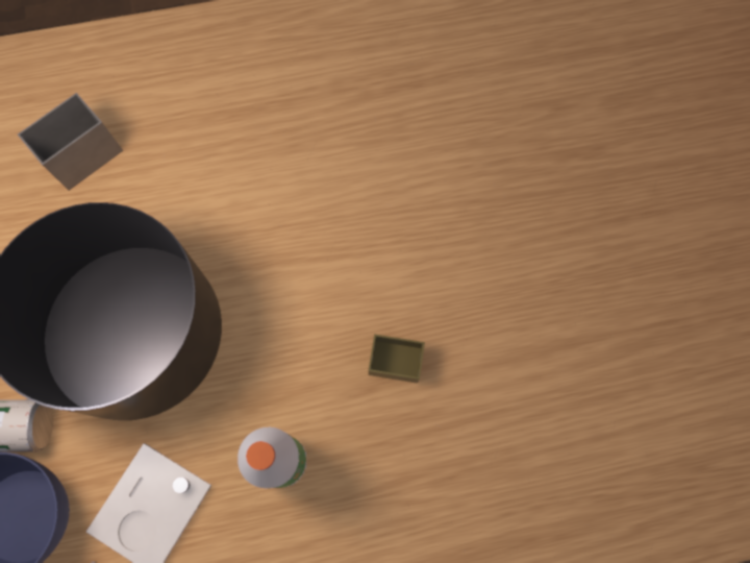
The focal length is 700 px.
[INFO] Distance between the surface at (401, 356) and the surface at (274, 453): 0.26 metres
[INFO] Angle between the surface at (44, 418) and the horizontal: 90°
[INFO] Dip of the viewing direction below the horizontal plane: 74°
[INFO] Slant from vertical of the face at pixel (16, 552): 90°
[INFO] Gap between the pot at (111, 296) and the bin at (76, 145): 0.12 metres
